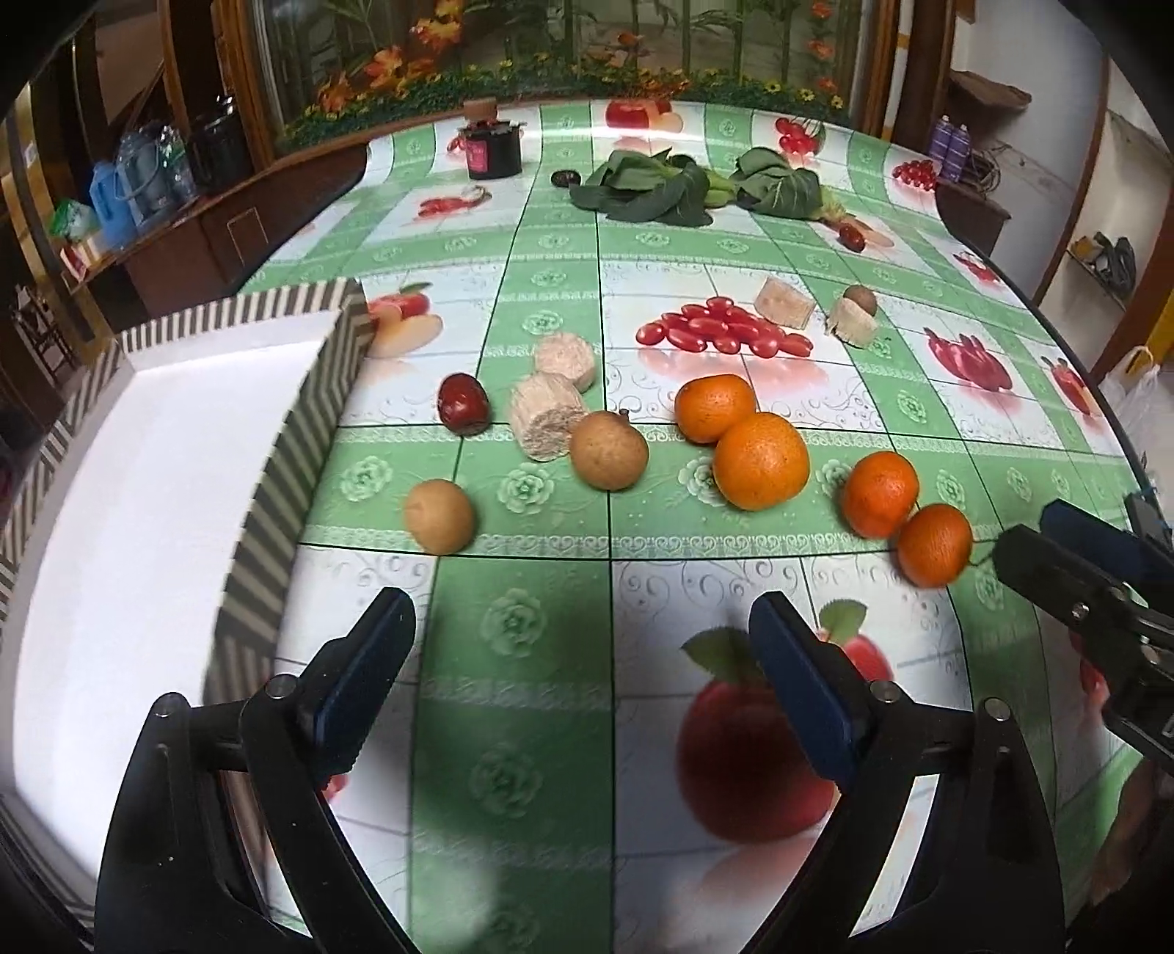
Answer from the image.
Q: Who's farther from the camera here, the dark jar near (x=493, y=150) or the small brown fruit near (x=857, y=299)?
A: The dark jar
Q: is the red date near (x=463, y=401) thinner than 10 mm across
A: No
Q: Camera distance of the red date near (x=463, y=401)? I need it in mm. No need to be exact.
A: 170 mm
